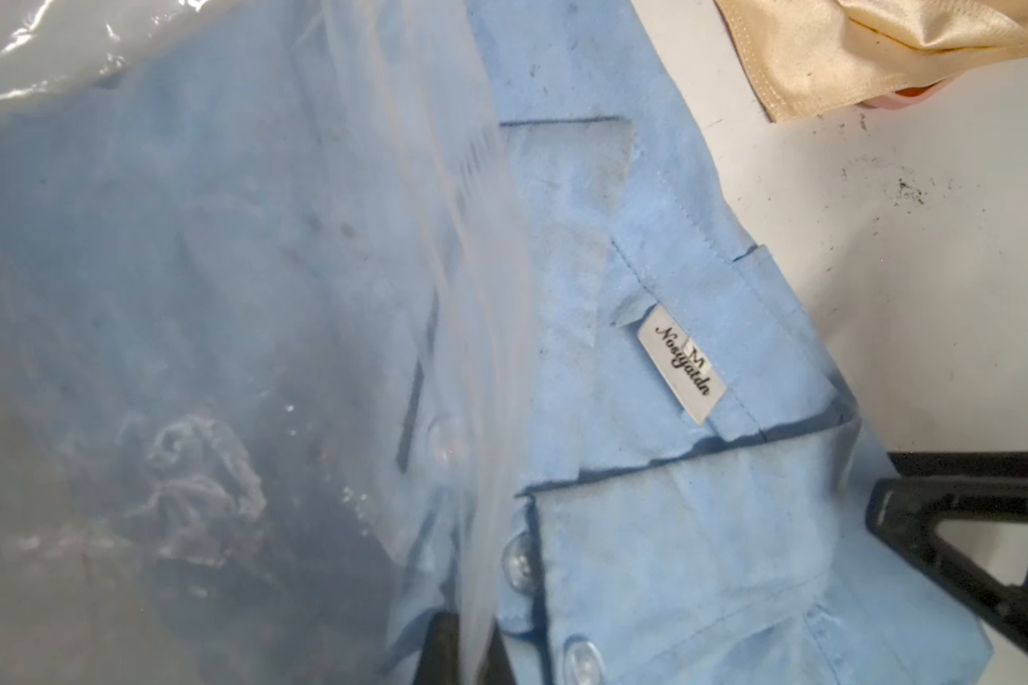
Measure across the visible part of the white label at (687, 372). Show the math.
Real span ≈ 3.2 cm
Edge pixels: (648, 316), (712, 407)
Apparent span = √((712 - 648)² + (407 - 316)²) = 111 px
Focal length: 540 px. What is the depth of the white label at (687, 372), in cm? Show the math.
Depth = focal length × real span / apparent span = 540 × 3.2 / 111 = 15.6 cm
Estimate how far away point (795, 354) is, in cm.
18.5
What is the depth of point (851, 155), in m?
0.246
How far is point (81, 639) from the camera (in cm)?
11.5
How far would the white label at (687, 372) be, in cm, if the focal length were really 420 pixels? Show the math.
Depth = focal length × real span / apparent span = 420 × 3.2 / 111 = 12.1 cm
